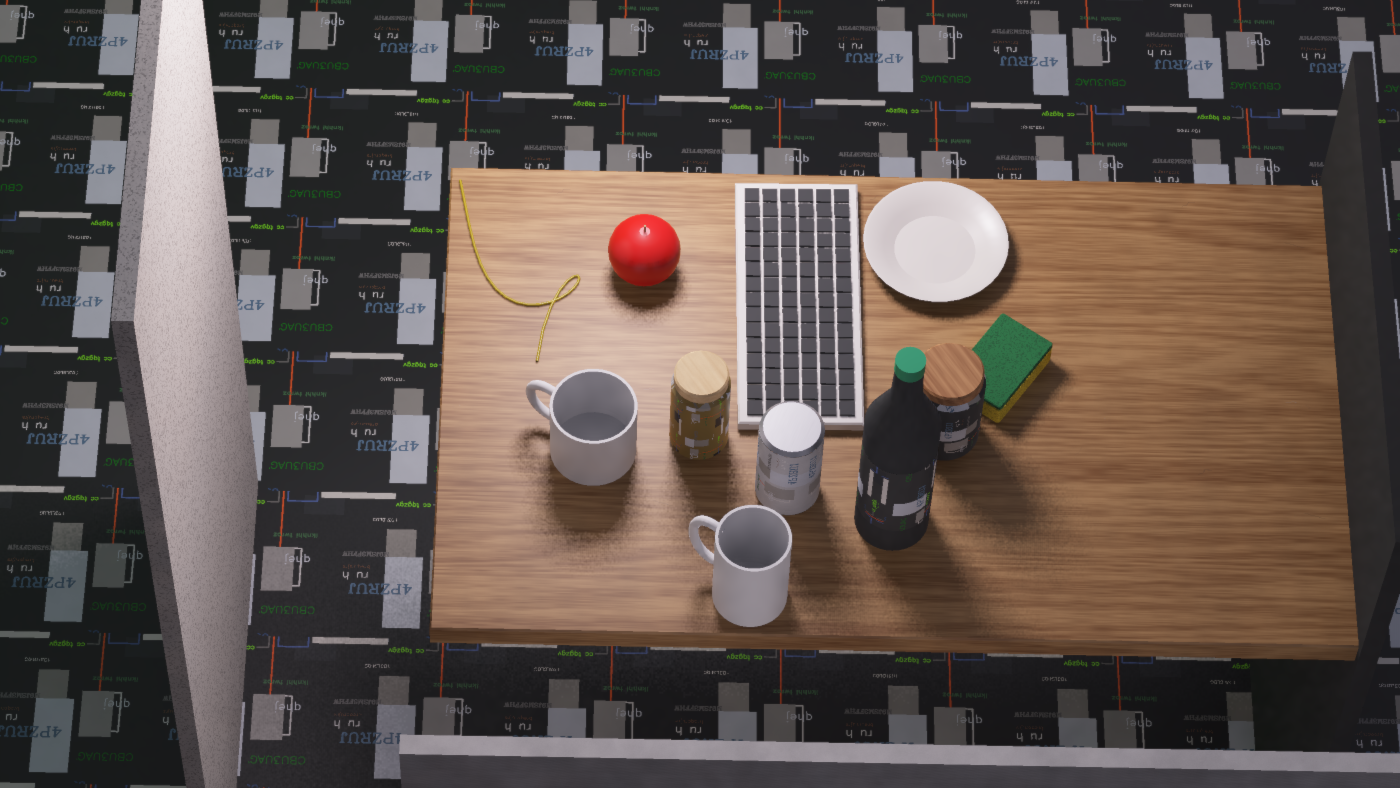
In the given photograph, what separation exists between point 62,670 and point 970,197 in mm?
1250

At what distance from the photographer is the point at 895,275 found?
15.215 ft

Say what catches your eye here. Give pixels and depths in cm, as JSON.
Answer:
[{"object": "keyboard", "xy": [798, 301], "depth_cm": 461.5}, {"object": "can", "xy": [789, 457], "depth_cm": 439.2}]

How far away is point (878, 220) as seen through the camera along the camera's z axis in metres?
4.669

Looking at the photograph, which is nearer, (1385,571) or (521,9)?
(1385,571)

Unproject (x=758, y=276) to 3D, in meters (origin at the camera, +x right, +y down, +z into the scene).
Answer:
(0.061, -0.123, 4.629)

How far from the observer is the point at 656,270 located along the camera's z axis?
4.591 meters

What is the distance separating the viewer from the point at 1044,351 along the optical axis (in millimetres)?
4568

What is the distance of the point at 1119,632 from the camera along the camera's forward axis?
4430 millimetres

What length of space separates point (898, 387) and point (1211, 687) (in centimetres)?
106.2

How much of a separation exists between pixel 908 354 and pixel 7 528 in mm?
1450

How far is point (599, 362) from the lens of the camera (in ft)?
15.043

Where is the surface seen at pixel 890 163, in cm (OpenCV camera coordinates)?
(24.0, -29.1, 556.3)

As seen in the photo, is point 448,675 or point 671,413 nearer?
point 671,413

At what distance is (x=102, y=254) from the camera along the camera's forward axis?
5.460 metres

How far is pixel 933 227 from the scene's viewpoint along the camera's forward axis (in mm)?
4681

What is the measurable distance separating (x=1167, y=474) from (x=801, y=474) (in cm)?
39.3

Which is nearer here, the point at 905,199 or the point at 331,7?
the point at 905,199
